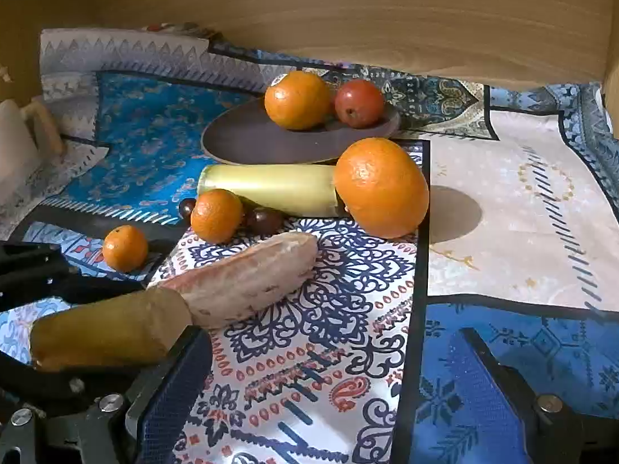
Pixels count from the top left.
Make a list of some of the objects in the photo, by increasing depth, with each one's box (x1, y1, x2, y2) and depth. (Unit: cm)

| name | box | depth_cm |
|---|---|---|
| orange fruit | [334, 138, 430, 239] | 18.4 |
| orange fruit | [102, 225, 148, 272] | 20.3 |
| orange fruit | [190, 189, 244, 244] | 21.3 |
| yellow-green cylinder | [197, 164, 346, 217] | 22.3 |
| red tomato | [335, 79, 385, 129] | 30.8 |
| orange fruit | [264, 70, 332, 130] | 31.0 |
| dark brown plate | [201, 99, 400, 165] | 34.0 |
| patterned patchwork cloth | [46, 72, 251, 224] | 39.5 |

